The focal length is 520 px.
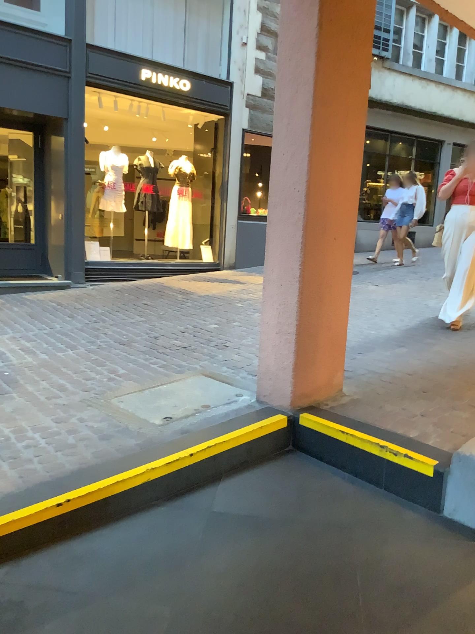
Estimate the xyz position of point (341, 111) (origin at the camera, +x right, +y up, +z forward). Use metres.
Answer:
(0.56, 1.07, 2.82)

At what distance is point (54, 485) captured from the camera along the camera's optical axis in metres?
2.09

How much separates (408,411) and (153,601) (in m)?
1.75

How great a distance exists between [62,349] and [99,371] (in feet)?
2.35

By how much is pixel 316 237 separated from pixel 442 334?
213 centimetres

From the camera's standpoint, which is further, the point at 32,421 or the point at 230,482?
the point at 32,421

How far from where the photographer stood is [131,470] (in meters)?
2.23

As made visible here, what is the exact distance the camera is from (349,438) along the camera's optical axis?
2.63 m

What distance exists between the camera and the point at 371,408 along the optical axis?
9.70ft

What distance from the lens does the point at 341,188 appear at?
2.94m

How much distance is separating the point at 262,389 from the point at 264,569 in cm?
127

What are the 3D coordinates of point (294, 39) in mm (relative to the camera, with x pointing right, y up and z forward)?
(301, 1407, 2732)

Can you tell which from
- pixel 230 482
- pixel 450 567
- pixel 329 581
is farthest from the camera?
pixel 230 482

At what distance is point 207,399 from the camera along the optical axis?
3.12 m

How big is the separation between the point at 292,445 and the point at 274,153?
161cm

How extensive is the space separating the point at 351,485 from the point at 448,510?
0.45m

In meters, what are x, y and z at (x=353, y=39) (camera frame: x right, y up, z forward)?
(0.62, 1.43, 2.78)

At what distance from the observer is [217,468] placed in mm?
2553

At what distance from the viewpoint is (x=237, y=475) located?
8.44 feet

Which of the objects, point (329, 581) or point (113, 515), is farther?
point (113, 515)

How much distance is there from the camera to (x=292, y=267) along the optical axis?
2904mm

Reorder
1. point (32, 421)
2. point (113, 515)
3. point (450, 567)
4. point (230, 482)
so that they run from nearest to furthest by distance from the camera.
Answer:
point (450, 567) < point (113, 515) < point (230, 482) < point (32, 421)

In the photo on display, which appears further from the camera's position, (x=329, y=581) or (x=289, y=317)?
(x=289, y=317)
